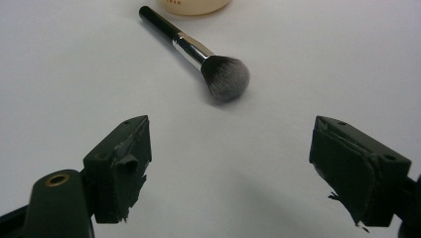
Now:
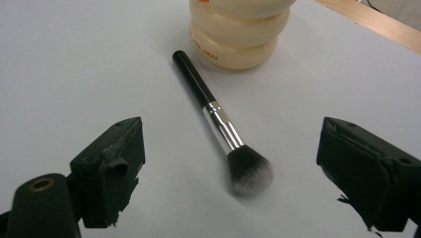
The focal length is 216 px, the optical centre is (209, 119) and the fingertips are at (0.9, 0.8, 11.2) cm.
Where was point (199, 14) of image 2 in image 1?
out of view
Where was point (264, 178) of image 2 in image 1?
[238, 70]
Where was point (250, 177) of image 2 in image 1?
[223, 71]
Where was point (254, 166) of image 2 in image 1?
[226, 62]
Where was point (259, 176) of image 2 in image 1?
[232, 69]
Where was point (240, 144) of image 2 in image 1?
[208, 55]
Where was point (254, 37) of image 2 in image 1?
out of view
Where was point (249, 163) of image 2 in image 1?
[221, 62]
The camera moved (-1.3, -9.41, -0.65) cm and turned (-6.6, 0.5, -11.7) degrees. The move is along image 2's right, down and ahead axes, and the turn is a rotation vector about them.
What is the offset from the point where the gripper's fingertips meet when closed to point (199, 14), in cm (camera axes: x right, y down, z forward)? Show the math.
Same point in image 1: out of view, so can't triangulate
Depth ≈ 19.9 cm
Right of the camera = (x − centre x) × depth ÷ focal length = (199 − 209) × 19.9 ÷ 216 = -0.9 cm
Down from the camera = (y − centre y) × depth ÷ focal length = (14 − 119) × 19.9 ÷ 216 = -9.7 cm
Offset = (right, down, depth) − fingertips = (-0.9, -9.7, 19.9) − (0.9, 0.8, 11.2) = (-1.8, -10.5, 8.7) cm
Between the fingers? no
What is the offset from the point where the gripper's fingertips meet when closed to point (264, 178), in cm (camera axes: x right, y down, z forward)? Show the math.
Same point in image 1: (238, 70)
Lens distortion: small
With the camera's turn undone = (238, 70) rotated by (6.6, -0.5, 11.7) degrees = (249, 50)
Shift in y = 50 − 178 = -128 px
Pixels from centre = 50 − 119 = -69 px
Depth = (focal length × move down − pixels from centre × move ahead) ÷ shift = (216 × (-9.41) − (-69) × (-0.65)) ÷ (-128) = (-2032.56 − 44.85) ÷ (-128) = -2077.41 ÷ (-128) = 16.2 cm
Right of the camera = (x − centre x) × depth ÷ focal length = (264 − 209) × 16.2 ÷ 216 = 4.1 cm
Down from the camera = (y − centre y) × depth ÷ focal length = (178 − 119) × 16.2 ÷ 216 = 4.4 cm
Offset = (right, down, depth) − fingertips = (4.1, 4.4, 16.2) − (0.9, 0.8, 11.2) = (3.2, 3.6, 5.0) cm
Between the fingers? no
